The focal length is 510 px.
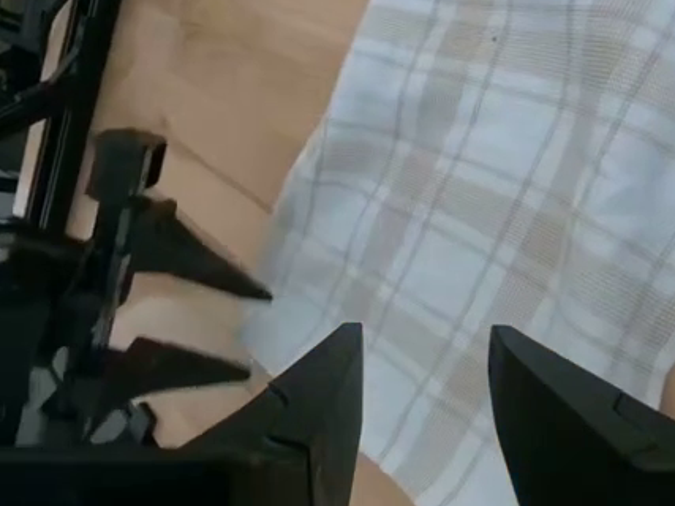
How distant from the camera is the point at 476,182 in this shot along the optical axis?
0.240 metres

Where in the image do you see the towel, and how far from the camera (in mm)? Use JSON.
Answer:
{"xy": [552, 173], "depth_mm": 214}

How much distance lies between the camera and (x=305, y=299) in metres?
0.317

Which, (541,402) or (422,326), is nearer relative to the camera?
(541,402)

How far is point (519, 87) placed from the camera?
0.227 m

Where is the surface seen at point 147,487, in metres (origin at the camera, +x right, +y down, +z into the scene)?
(-0.013, 0.016, 0.036)

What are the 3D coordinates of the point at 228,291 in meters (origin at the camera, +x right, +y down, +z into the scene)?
(-0.059, 0.021, 0.288)

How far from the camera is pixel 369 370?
281 mm

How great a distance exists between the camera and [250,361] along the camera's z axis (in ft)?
1.174

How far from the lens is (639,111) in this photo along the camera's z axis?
0.626 feet

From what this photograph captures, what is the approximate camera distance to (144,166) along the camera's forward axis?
0.252m

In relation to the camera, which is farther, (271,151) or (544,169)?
(271,151)

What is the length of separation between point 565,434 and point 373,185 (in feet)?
0.736

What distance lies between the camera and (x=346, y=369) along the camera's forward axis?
8.1 centimetres

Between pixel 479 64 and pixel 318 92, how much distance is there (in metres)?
0.116

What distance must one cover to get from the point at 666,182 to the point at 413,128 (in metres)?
0.125

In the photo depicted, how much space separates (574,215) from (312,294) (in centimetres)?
16.2

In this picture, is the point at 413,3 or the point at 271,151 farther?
the point at 271,151
